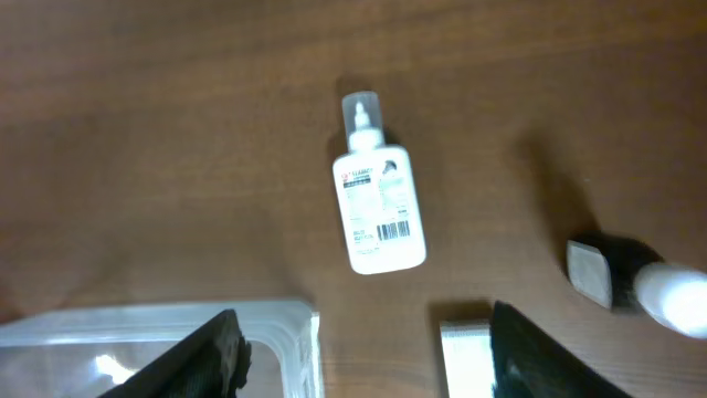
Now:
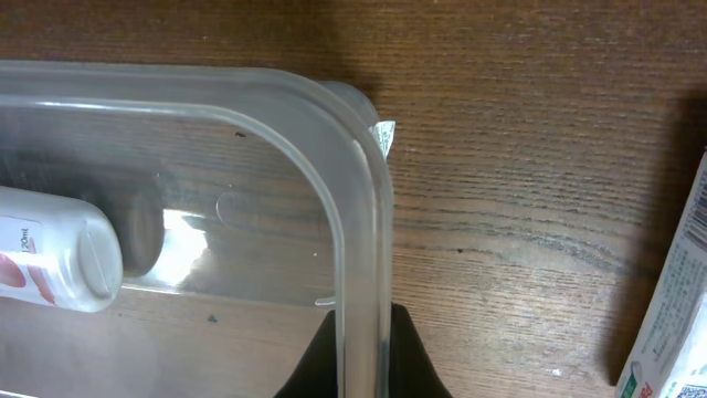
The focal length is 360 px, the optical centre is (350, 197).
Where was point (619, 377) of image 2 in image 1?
out of view
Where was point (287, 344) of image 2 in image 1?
out of view
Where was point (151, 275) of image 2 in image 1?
out of view
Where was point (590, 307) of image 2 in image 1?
out of view
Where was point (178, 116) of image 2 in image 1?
hidden
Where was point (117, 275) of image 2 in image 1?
out of view
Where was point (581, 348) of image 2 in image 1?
out of view
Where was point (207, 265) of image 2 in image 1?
out of view
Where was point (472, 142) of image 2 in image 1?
[353, 327]
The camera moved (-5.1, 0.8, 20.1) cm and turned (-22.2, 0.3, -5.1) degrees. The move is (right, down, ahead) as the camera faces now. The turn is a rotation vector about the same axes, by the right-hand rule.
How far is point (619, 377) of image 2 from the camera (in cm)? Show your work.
In image 1: out of view, so can't triangulate
Estimated depth ≈ 16.9 cm
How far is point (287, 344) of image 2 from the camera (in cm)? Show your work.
In image 1: out of view, so can't triangulate
Estimated depth ≈ 20.2 cm
